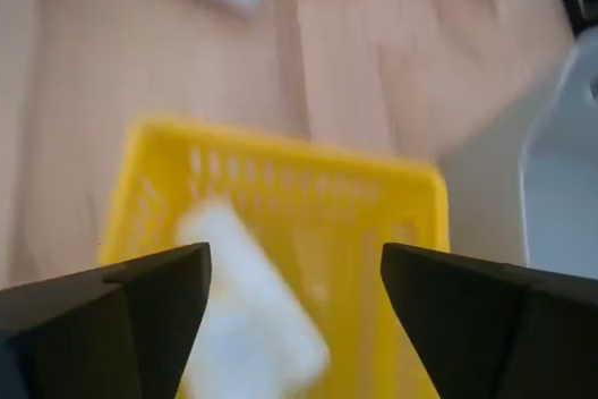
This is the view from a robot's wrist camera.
**Question:** Splitting the image down the middle and listing items per half, on which half's list, left or right, does the grey bin @ (534, 173) not appear?
**Answer:** left

**Question:** If the hand sits mid-frame, which side of it, right or left, has less room to spare because of the grey bin @ (534, 173)?
**Answer:** right

